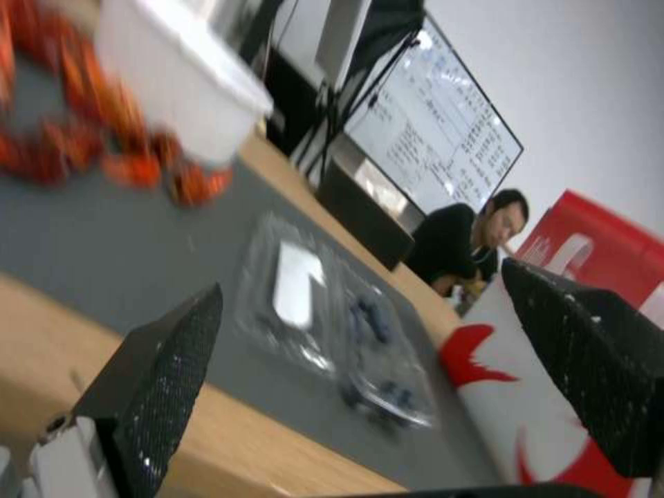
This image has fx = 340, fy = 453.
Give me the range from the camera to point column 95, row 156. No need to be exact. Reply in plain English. 26 cm.
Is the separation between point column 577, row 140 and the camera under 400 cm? yep
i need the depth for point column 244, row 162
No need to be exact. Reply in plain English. About 56 cm.
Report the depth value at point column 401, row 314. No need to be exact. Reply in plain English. I'd estimate 61 cm.
